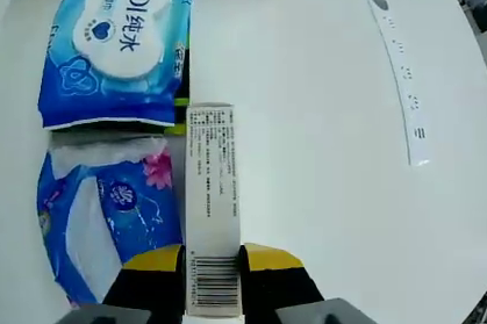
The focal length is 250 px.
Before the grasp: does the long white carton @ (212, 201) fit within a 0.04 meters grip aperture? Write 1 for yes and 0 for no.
1

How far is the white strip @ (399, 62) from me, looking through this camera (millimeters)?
251 millimeters

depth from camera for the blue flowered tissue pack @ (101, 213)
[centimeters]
12.5 centimeters

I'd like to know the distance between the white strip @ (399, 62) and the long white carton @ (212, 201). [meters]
0.317 meters

